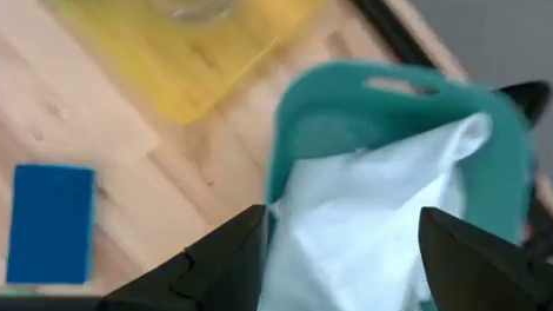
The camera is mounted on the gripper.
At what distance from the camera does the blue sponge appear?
32.9 cm
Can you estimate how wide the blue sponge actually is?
6.5 cm
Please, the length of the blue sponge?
10.2 cm
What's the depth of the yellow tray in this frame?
35.9 cm
